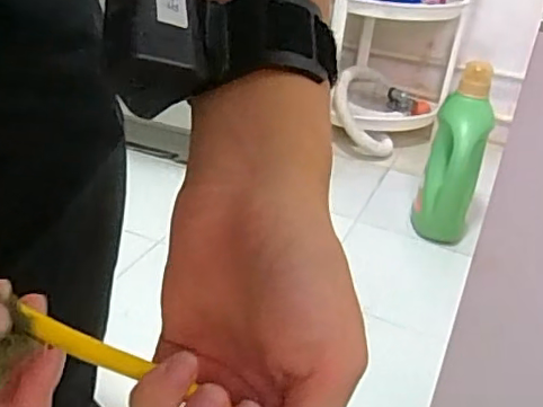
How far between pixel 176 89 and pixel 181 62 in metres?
0.012

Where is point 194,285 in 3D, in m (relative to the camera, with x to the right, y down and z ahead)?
(-0.029, 0.031, 0.244)

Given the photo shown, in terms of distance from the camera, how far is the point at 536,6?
175.6 cm

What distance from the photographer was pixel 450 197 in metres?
1.317

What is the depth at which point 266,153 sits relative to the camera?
0.785 feet

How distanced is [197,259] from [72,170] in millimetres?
286

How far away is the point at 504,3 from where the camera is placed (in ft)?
5.960

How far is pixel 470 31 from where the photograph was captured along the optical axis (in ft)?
5.878

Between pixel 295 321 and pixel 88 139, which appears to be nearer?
pixel 295 321

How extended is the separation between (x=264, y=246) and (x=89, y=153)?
306 millimetres

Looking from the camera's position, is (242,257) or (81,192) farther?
(81,192)

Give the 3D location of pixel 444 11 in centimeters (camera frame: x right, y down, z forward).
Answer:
(47.3, -52.4, 176.5)

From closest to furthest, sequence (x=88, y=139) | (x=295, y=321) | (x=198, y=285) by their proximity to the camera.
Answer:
(x=295, y=321) → (x=198, y=285) → (x=88, y=139)

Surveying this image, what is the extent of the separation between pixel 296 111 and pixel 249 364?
0.099 metres

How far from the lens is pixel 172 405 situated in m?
0.225

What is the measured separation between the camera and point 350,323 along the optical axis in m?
0.227

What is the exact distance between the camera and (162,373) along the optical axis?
226 millimetres

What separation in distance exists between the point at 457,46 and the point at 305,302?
1693 millimetres

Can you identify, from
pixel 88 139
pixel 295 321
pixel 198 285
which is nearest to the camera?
pixel 295 321

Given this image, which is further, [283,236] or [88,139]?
[88,139]

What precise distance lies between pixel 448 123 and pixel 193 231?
1152 mm

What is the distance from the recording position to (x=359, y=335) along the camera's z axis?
0.229 meters

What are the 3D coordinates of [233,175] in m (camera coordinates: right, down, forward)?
(-0.014, -0.010, 0.240)
